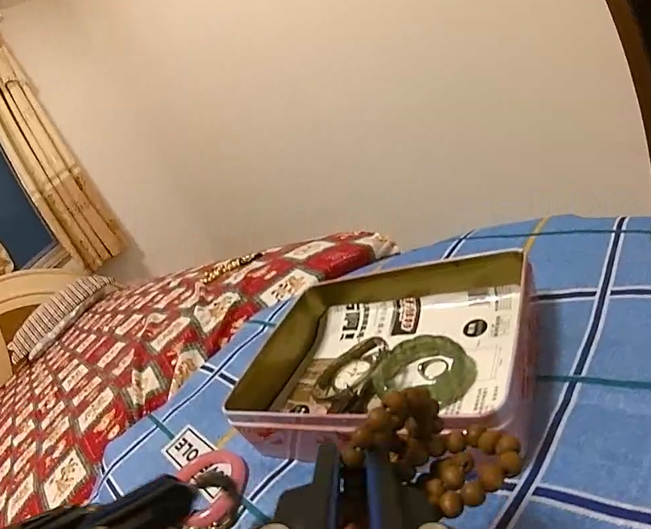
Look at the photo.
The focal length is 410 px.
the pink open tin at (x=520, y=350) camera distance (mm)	191
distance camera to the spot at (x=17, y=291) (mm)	1708
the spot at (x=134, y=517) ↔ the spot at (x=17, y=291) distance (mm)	2202
